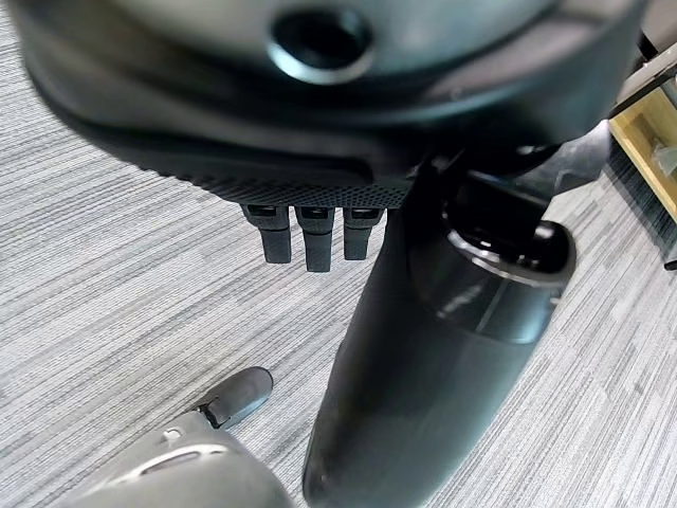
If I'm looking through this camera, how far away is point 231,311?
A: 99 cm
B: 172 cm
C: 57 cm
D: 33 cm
C
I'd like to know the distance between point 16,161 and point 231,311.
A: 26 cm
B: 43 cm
B
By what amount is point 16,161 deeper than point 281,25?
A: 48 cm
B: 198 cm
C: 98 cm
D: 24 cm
A
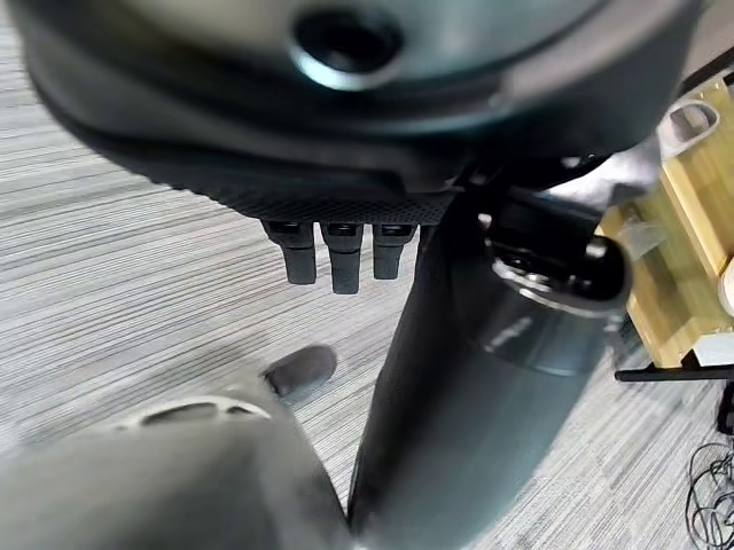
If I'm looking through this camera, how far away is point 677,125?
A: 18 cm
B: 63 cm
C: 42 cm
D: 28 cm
B
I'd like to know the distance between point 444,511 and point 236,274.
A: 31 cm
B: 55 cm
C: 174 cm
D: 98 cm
B
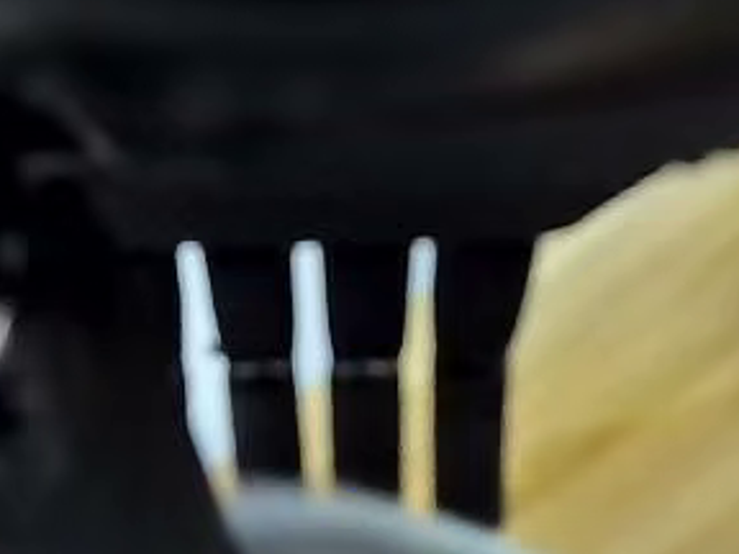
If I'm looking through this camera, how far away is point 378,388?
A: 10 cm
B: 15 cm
B
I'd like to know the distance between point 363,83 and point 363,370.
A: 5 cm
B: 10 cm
B
